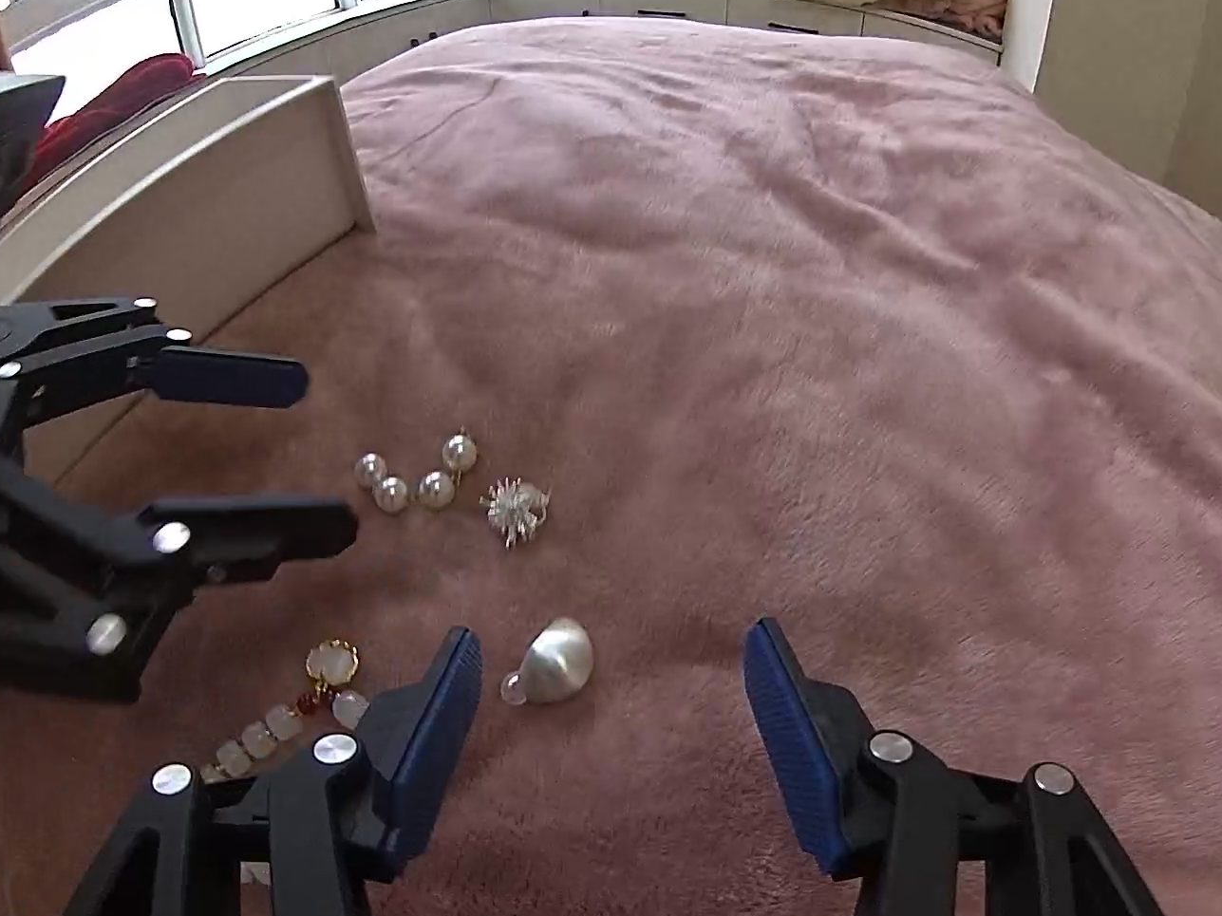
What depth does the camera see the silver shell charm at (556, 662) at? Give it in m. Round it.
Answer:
0.14 metres
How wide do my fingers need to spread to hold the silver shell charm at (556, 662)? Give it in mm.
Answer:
17 millimetres
